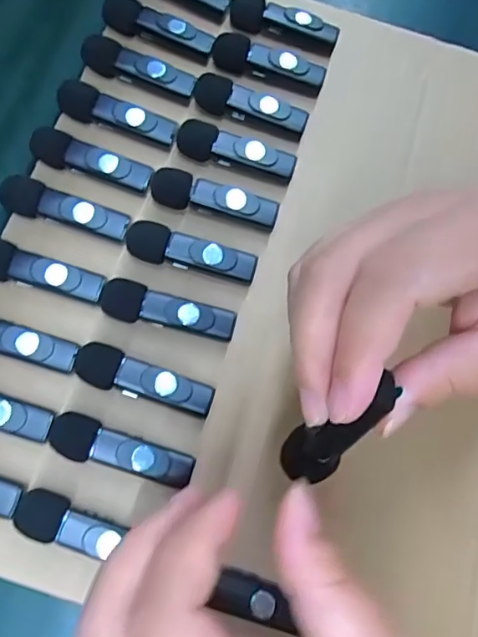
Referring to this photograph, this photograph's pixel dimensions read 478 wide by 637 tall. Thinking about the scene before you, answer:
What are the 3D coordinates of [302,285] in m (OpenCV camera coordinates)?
(0.020, -0.011, 0.178)

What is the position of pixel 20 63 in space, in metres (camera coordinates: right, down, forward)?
(-0.124, -0.145, 0.308)

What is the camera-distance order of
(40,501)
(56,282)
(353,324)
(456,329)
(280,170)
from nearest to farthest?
(353,324)
(456,329)
(40,501)
(56,282)
(280,170)

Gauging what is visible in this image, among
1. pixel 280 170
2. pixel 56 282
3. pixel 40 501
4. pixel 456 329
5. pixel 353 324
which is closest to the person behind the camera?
pixel 353 324

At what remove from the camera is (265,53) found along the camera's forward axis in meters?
0.305

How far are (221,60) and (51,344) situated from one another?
0.187 m

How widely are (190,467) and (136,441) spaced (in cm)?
2.7

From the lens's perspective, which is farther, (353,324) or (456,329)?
(456,329)

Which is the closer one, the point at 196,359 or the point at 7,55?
the point at 196,359

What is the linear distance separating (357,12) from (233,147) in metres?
0.131

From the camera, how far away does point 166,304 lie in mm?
262

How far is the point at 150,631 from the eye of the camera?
13.0 centimetres

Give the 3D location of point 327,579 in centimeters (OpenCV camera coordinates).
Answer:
(2.3, 6.9, 14.8)

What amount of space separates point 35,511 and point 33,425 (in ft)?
0.116

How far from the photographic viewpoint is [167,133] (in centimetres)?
29.3

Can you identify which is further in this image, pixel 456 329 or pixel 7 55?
pixel 7 55

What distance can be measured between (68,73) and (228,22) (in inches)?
3.91

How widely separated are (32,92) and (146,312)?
0.147 meters

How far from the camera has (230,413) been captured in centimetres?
26.1

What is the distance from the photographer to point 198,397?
25.4 centimetres

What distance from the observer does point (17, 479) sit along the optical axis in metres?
0.245

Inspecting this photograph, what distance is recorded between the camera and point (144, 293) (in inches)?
10.34

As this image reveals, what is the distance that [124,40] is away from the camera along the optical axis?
1.035ft
